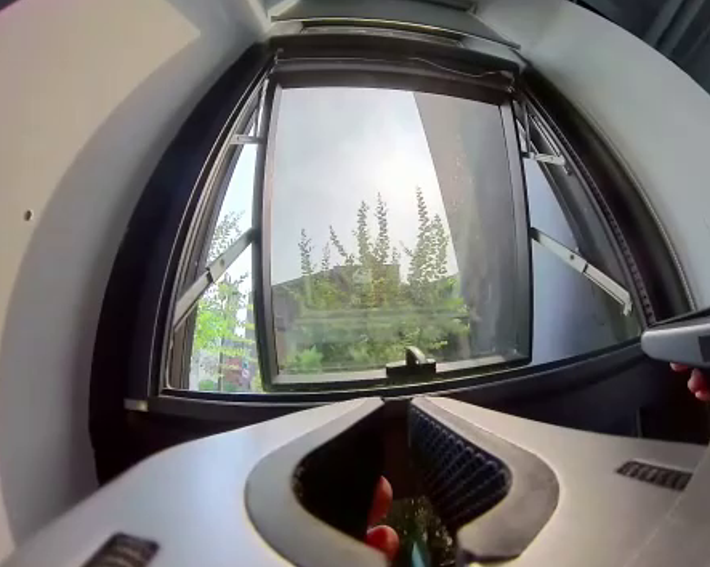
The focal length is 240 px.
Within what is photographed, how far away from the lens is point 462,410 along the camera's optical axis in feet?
0.262

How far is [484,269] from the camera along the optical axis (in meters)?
0.574

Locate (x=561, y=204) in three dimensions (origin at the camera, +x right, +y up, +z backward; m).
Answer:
(0.472, 0.188, -0.418)

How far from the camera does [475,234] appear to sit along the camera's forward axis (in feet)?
1.865

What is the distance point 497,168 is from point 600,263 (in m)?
0.383

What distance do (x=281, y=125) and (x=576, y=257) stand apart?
2.478ft

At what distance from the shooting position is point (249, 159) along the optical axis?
0.497 meters

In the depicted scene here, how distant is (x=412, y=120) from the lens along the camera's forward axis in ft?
1.809

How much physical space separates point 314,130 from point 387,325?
51.7 cm

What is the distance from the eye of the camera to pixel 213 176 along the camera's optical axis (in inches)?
12.90

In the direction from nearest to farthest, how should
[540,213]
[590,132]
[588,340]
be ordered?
[590,132]
[588,340]
[540,213]

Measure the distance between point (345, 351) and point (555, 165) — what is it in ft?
2.235

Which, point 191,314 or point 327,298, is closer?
point 191,314

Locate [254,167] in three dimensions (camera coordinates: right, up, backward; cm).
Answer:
(-23.5, 25.9, -51.3)

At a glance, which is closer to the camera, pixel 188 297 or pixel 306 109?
pixel 188 297

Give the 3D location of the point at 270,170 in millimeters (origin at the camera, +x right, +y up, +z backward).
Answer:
(-205, 261, -536)

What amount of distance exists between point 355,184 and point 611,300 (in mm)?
611

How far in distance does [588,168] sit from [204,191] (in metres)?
0.654

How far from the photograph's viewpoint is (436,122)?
552 millimetres

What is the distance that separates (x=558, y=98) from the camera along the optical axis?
14.26 inches

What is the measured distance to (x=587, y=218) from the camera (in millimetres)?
344

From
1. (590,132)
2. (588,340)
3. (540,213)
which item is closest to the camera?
(590,132)

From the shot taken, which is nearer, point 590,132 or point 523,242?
point 590,132
